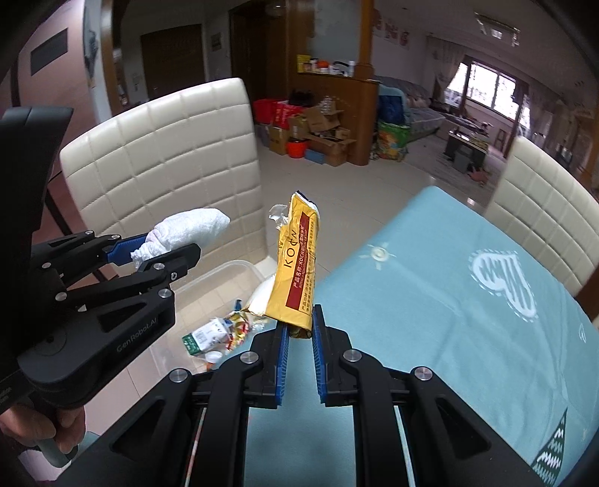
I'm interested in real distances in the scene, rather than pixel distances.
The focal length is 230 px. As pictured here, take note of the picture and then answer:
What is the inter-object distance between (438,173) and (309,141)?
1516mm

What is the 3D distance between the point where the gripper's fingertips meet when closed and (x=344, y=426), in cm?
12.7

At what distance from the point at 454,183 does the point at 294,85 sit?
204.1cm

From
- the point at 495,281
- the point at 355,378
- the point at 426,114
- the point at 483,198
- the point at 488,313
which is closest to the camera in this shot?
the point at 355,378

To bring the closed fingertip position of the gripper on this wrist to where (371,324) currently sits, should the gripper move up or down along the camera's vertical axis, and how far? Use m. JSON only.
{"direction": "down", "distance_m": 0.038}

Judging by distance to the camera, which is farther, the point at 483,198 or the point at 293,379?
the point at 483,198

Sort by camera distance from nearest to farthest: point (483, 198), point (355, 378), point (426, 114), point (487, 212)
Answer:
point (355, 378)
point (487, 212)
point (483, 198)
point (426, 114)

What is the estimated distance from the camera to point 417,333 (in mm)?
219

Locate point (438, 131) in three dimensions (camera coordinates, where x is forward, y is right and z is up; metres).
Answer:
(3.239, 2.566, 2.271)

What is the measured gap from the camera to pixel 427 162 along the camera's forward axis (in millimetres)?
2359

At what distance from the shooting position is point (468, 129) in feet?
9.782

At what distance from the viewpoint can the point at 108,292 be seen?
0.082m

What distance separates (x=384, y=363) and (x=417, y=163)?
2713 mm

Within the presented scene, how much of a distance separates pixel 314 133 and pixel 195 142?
6.282ft

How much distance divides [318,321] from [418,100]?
513.3cm

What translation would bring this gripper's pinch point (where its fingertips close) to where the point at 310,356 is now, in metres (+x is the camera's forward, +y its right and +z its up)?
(0.079, 0.010, -0.063)

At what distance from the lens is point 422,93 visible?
357.4cm

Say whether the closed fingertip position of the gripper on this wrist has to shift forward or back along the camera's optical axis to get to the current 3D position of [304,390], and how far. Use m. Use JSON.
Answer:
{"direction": "forward", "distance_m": 0.056}

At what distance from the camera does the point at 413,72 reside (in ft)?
10.773

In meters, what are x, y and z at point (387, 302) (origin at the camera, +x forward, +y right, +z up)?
(0.248, 0.101, -0.055)

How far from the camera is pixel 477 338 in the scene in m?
0.205

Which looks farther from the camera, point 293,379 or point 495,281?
point 495,281

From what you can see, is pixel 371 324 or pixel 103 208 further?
pixel 103 208

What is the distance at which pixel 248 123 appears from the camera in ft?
1.342

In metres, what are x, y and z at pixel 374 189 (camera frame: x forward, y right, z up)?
(1.824, 0.633, 0.548)

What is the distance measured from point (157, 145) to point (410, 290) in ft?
1.539

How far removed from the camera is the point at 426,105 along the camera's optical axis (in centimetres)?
359.1
